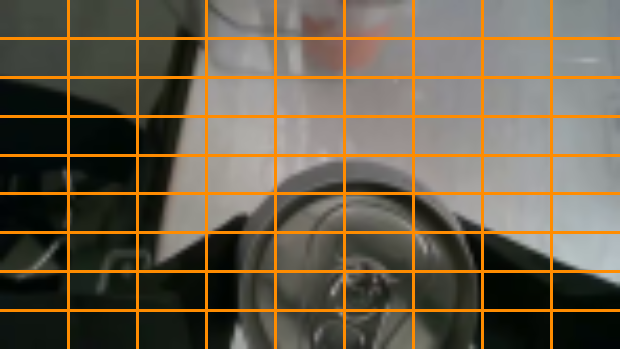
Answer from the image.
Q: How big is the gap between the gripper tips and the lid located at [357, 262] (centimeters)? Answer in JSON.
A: {"value_cm": 3.1}
